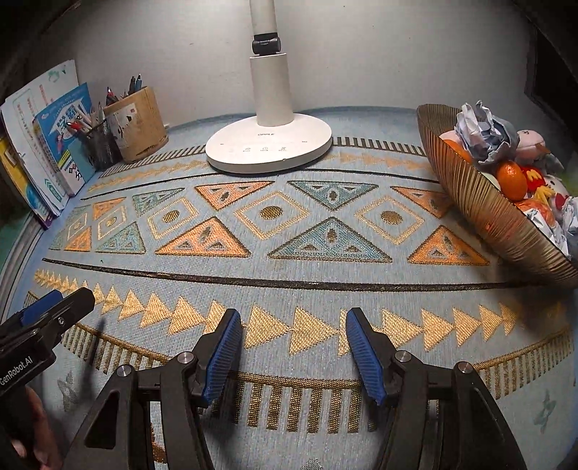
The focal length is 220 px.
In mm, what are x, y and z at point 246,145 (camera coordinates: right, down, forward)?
(-51, -126, 229)

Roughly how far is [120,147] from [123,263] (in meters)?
0.260

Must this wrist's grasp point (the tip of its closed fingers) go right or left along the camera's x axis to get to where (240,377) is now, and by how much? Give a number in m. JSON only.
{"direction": "left", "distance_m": 0.029}

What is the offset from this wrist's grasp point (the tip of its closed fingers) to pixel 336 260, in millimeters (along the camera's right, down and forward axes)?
(30, -33, 22)

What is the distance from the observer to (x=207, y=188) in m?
0.213

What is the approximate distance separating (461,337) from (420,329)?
0.034 m

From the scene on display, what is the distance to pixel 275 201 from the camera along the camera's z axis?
191mm

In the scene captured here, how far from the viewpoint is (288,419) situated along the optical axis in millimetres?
94

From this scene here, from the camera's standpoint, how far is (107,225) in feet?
0.659

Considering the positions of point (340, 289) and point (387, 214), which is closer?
point (340, 289)

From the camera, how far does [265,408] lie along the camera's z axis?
3.86 inches

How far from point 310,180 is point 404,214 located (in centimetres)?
9.4

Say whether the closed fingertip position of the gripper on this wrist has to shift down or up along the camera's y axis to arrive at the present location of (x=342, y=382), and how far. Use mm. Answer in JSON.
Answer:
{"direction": "down", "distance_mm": 32}

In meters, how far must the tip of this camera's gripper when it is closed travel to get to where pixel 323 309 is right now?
0.019

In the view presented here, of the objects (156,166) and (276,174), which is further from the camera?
(156,166)

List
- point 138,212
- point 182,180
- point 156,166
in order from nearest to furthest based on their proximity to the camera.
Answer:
point 138,212 → point 182,180 → point 156,166

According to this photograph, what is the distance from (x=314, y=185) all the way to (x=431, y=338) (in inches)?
6.39

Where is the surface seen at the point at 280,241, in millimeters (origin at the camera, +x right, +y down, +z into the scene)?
(-8, -11, 164)

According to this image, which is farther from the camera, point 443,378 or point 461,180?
point 461,180

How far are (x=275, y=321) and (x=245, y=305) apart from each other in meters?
0.022

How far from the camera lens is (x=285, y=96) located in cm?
23.0

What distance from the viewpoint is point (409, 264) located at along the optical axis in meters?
0.145

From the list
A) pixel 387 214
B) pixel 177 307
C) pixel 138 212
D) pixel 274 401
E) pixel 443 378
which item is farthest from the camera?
pixel 138 212

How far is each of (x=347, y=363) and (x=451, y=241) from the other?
135 millimetres

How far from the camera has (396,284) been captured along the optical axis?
137 mm

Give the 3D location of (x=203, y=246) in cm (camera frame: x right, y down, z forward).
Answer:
(-7.0, -0.8, 16.7)

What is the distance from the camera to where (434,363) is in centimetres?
10.2
